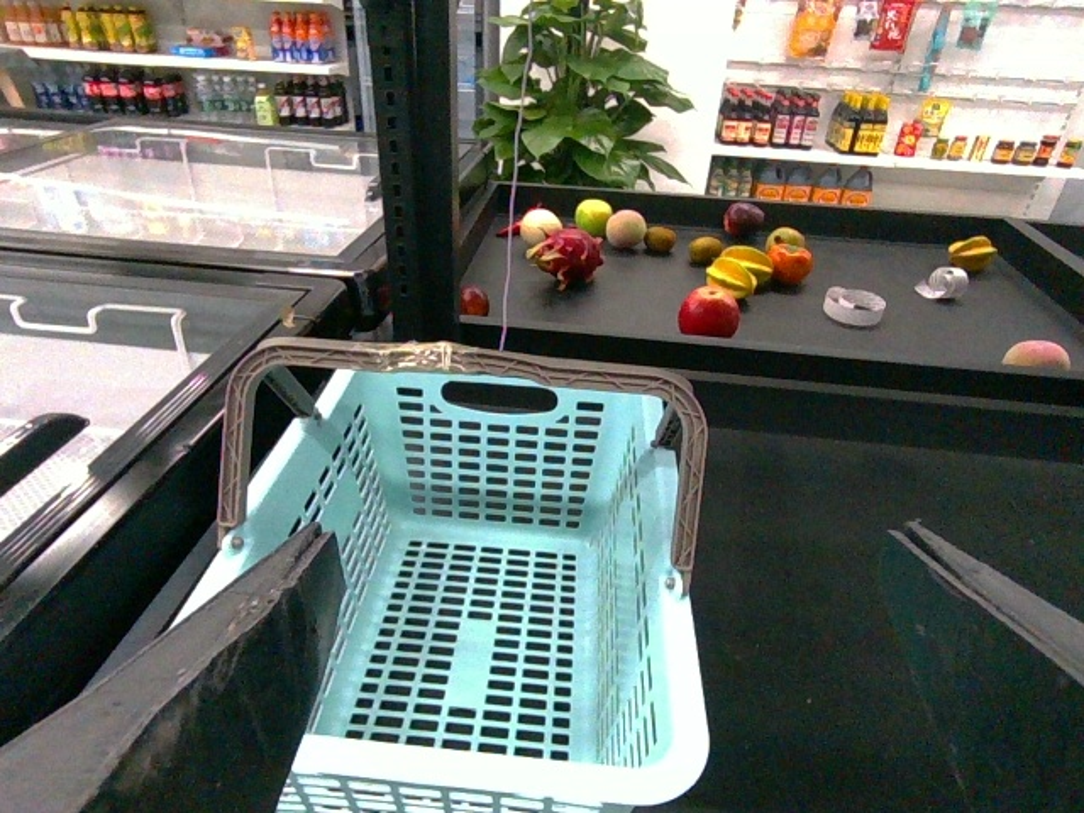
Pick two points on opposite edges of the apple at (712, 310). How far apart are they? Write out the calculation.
Actual span ≈ 9.3 cm
Endpoints: (680, 310), (739, 310)
Span in pixels = 739 − 680 = 59 px
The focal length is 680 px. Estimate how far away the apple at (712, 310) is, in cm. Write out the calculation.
Depth = focal length × actual span / span in pixels = 680 × 9.3 / 59 = 107.2 cm
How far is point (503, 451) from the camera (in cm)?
65.6
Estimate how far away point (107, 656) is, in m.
0.489
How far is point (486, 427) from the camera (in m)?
0.643
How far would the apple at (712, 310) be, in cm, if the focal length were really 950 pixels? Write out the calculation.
Depth = focal length × actual span / span in pixels = 950 × 9.3 / 59 = 149.7 cm
